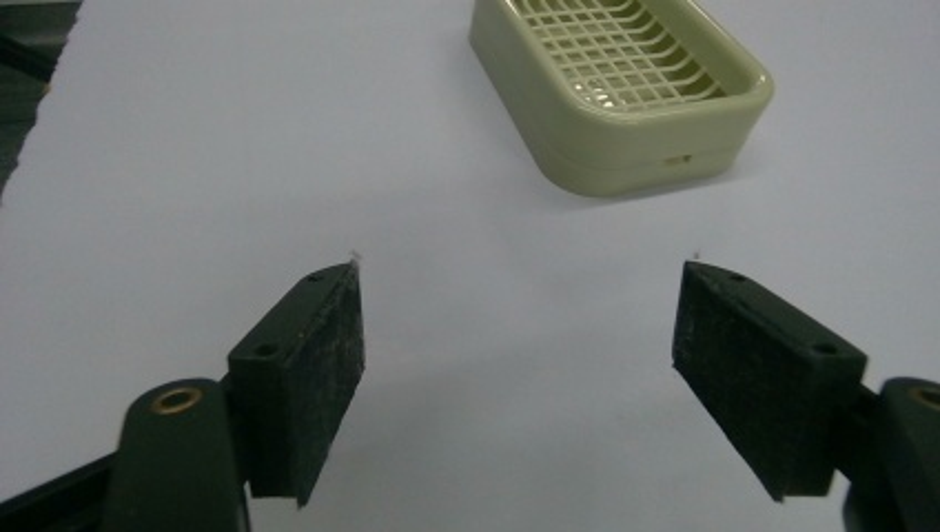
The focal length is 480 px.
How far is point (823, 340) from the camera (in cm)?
6.9
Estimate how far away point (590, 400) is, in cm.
13.2
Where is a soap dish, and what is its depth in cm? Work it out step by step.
Position in the image: (621, 91)
Edge pixels: (502, 98), (770, 98)
Apparent size = 770 - 502 = 268 px
Actual size ≈ 9.8 cm
Distance from the camera = focal length · actual size / apparent size = 480 · 9.8 / 268 = 17.6 cm
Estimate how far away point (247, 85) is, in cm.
19.6
